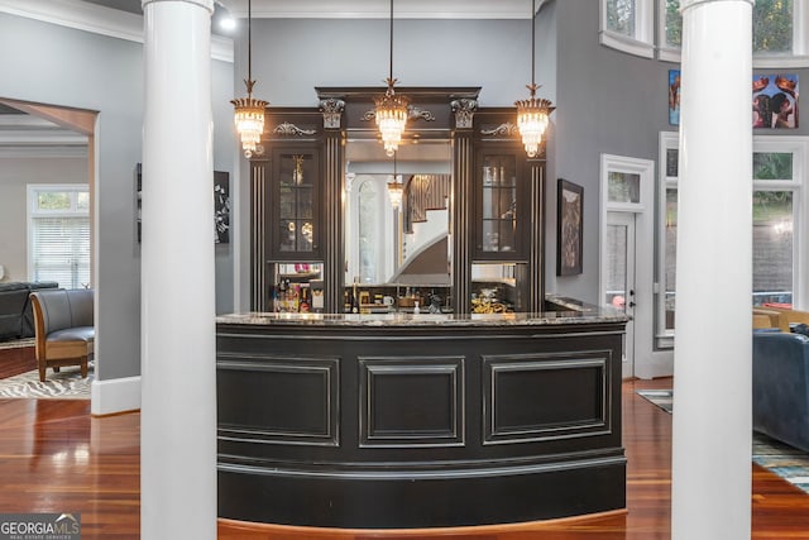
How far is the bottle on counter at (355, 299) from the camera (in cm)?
534.0
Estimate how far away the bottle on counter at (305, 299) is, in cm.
539.1
